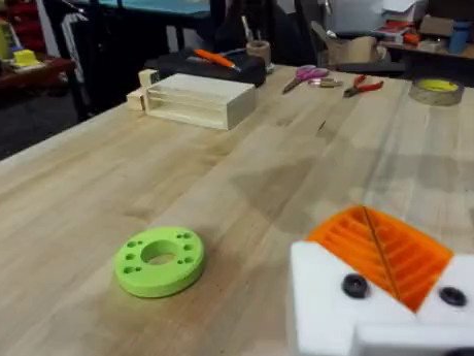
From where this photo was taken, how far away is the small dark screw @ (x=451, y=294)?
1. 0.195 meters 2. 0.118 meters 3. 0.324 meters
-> 2
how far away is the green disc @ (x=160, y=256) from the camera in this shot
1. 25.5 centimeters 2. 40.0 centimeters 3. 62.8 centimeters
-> 2
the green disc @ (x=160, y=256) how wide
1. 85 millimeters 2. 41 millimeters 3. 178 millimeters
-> 1
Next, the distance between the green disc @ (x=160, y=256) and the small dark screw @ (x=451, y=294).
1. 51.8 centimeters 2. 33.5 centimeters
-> 2
